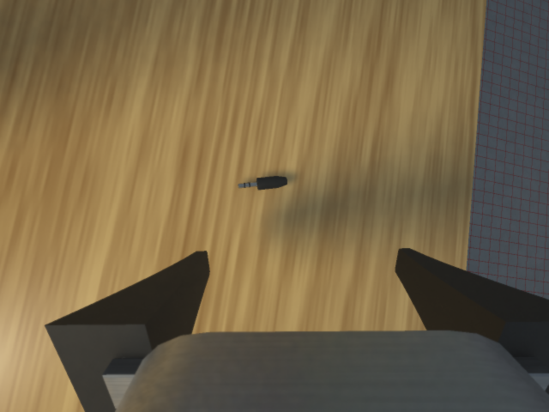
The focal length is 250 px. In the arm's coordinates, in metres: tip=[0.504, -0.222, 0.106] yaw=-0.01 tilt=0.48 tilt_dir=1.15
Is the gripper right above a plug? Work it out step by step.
Plug: pixel (266, 183)
Spot straight below the gripper: (283, 250)
Error right in the picture ≈ -0.013 m
Error up in the picture ≈ 0.049 m
Picture right, in the arm's axes = (cos(yaw), sin(yaw)) = (cos(-0.01), sin(-0.01)) = (1.000, -0.010)
Picture up, in the arm's axes = (-sin(yaw), cos(yaw)) = (0.010, 1.000)
Move = error right × picture right + error up × picture up = -0.013 × (1.000, -0.010) + 0.049 × (0.010, 1.000) = (-0.013, 0.049) m
New position = tip + move = (0.504, -0.222) + (-0.013, 0.049) = (0.491, -0.173) m
Distance to move = √((-0.013)² + 0.049²) = 0.051 m
Lined up (within 0.02 m)? 0.051 ≥ 0.02, so no
